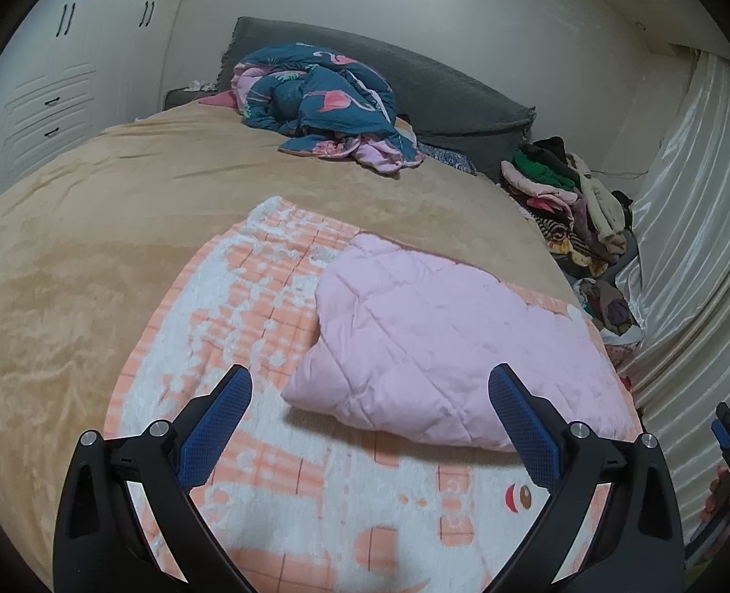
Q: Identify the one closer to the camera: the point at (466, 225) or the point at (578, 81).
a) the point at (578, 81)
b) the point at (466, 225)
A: b
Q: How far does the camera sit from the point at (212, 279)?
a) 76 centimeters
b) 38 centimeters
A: b
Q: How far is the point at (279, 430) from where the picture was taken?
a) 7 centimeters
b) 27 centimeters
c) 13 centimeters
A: b
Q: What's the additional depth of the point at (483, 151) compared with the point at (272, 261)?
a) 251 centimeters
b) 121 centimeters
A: b
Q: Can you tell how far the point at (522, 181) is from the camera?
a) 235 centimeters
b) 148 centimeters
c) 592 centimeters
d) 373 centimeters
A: b
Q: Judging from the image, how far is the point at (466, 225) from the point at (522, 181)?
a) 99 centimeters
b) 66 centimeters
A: a
